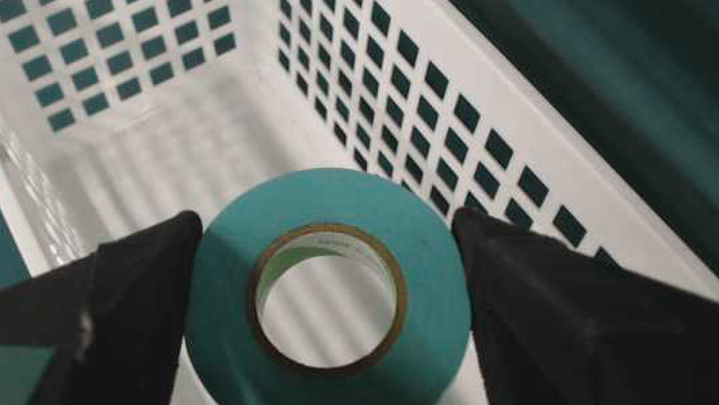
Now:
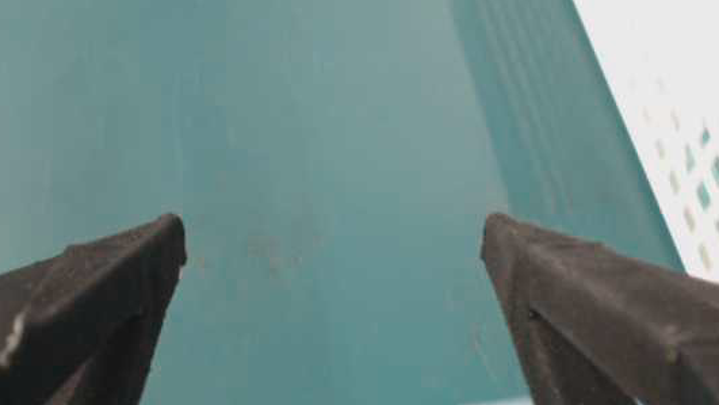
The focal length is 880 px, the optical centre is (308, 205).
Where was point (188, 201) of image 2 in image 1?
out of view
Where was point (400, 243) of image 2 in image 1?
out of view
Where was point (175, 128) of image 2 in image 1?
out of view
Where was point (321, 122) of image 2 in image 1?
out of view
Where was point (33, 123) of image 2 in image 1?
out of view
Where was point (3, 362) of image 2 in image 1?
on the gripper
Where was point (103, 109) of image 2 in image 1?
out of view
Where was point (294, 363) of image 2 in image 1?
out of view
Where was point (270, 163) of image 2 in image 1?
out of view
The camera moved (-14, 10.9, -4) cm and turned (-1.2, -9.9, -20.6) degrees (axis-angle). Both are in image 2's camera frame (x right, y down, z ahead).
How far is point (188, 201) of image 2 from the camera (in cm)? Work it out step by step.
Same point in image 1: out of view, so can't triangulate
Depth by eye ~ 33.8 cm
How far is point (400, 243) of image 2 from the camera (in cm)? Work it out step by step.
Same point in image 1: out of view, so can't triangulate
Depth by eye ~ 32.9 cm
